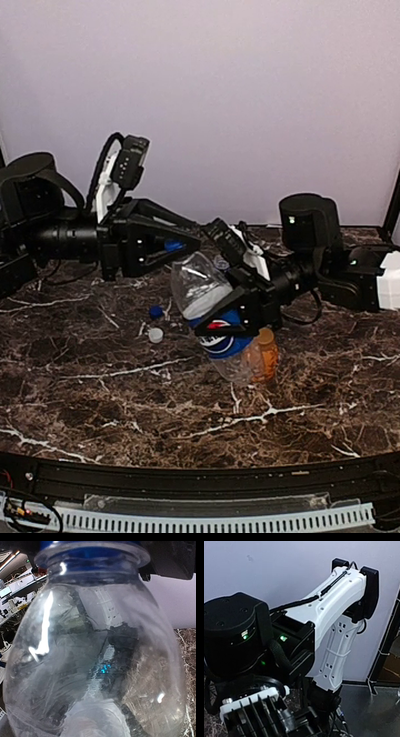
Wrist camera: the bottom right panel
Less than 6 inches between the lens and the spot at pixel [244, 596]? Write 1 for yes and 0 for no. 0
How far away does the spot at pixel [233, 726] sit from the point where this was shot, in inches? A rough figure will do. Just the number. 4
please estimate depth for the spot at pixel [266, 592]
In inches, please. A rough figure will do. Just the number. 27
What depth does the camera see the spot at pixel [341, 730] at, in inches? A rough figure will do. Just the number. 24
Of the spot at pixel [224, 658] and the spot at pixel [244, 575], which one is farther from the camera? spot at pixel [244, 575]
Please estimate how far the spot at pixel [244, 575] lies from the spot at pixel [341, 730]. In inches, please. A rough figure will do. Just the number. 21
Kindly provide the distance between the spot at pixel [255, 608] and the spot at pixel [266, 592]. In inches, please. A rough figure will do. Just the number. 20
